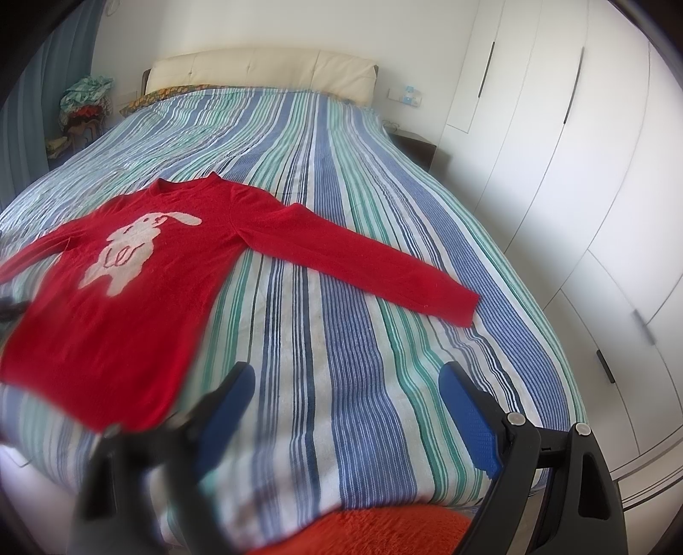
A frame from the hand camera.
### If you stretched a string from the spot at (208, 203) straight to the spot at (280, 422), how long would it be? I need it in centimeters. Leave out the unit.
34.1

### Does the spot at (208, 203) fall at a range of less than 10cm from the camera?
no

### What's the depth of the spot at (463, 233) in this frame? I need it in centimeters. Leave out the unit.
32.4

### Range to the spot at (370, 380)? I need it in centimeters. Leave out the unit.
18.5

### What's the 3D distance the spot at (463, 233) to the spot at (260, 108)? I need it in centimeters. Leave out the unit.
130.4

### What depth does the camera see the spot at (280, 422) at? I need it in centimeters. Leave out the unit.
15.5

### Camera-to-spot at (327, 323) range? I need it in centimeters. Leave out the unit.
22.2

